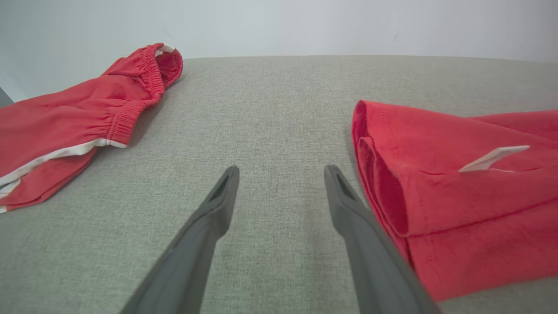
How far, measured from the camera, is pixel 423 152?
155 millimetres

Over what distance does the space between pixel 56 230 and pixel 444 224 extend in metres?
0.28

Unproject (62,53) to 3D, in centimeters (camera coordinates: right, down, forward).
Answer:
(-63.5, -33.3, 57.4)

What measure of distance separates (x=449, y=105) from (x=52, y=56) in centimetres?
97.1

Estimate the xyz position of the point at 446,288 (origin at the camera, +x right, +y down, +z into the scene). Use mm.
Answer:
(98, 71, 117)

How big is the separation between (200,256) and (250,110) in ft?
0.64

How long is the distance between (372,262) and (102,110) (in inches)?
10.20

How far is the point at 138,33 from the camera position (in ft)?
1.77

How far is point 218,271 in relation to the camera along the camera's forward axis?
13.4cm

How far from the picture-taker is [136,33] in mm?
540

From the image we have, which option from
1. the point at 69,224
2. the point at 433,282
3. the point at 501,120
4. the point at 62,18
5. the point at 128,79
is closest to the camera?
the point at 433,282

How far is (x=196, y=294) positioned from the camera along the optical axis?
64 mm

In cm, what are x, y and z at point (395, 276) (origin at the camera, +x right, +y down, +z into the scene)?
(3.3, 3.1, 5.8)

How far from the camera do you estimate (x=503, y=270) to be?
4.71 inches

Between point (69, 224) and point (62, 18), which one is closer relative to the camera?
point (69, 224)

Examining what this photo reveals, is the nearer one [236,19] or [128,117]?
[128,117]

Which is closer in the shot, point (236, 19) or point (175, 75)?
point (175, 75)

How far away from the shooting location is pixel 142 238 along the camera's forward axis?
0.15 metres

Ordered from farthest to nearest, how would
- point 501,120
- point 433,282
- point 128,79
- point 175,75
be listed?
point 175,75 > point 128,79 > point 501,120 > point 433,282

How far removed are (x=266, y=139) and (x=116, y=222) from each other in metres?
0.14

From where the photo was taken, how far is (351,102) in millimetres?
238

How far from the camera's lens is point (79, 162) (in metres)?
0.19

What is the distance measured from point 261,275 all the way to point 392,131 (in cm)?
14.3
